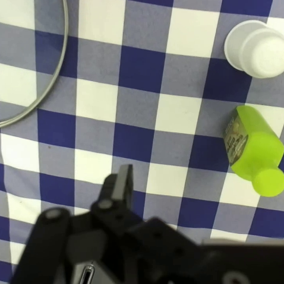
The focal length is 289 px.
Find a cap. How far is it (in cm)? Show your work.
Location: (269, 182)
Edges: (268, 167), (269, 197)
Apparent size = √((269 − 268)² + (197 − 167)²) = 30 px
True size ≈ 2.1 cm
Distance = focal length × true size / apparent size = 289 × 2.1 / 30 = 20.2 cm
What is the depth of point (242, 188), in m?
0.339
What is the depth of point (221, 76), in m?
0.290
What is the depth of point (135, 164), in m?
0.339
